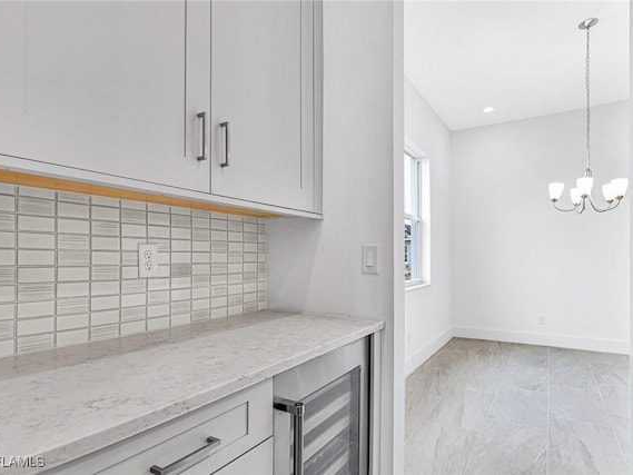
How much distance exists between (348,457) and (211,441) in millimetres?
721

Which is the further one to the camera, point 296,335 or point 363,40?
point 363,40

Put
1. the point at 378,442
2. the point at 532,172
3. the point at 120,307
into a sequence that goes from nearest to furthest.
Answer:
the point at 120,307 < the point at 378,442 < the point at 532,172

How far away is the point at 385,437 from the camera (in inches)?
56.9

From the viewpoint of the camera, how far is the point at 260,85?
1328 mm

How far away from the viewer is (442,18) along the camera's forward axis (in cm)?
285

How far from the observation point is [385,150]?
1515 mm

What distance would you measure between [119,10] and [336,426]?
129 centimetres

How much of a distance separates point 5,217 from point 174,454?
712 mm

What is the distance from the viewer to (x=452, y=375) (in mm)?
3596

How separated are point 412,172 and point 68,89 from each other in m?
4.09

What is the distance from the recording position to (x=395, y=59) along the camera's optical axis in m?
1.52

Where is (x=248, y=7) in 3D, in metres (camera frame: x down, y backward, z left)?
(-0.75, -1.29, 0.22)

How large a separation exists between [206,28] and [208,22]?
21 mm

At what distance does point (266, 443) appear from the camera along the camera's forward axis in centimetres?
94

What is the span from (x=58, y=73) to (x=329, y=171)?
1.01m

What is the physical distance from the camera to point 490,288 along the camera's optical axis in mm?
5168

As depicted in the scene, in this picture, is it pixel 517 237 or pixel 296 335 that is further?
pixel 517 237

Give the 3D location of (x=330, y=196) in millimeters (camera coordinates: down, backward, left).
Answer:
(-170, -1628, -61)

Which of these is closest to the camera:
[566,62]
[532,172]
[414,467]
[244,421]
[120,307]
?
[244,421]

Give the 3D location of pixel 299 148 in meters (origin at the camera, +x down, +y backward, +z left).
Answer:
(-0.34, -1.53, 0.06)

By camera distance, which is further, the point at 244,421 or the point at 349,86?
the point at 349,86

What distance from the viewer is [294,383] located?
1.02 m
